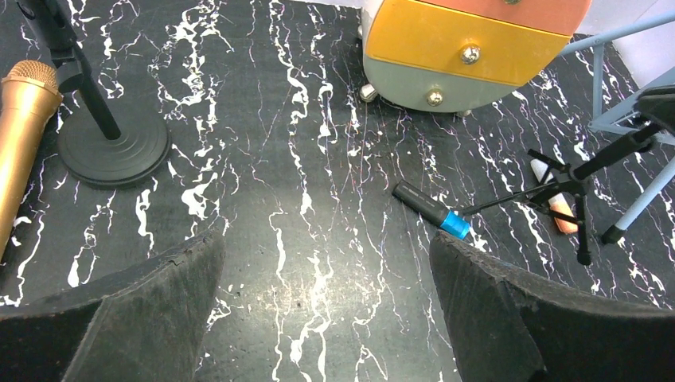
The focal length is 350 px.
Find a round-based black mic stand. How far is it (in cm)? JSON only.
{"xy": [113, 134], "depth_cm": 35.9}
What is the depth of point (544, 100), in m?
0.602
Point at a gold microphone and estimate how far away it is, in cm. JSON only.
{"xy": [31, 95], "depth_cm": 34.6}
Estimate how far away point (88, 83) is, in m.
0.294
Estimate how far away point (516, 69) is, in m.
0.420
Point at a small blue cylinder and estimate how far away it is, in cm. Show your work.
Position in the image: (458, 223)
Endpoints: (445, 219), (468, 232)
Apparent size = sqrt((468 - 445)**2 + (232 - 219)**2) = 26 px
Physical size ~ 3.3 cm
Distance from the camera = focal length * physical size / apparent size = 350 * 3.3 / 26 = 44.4 cm
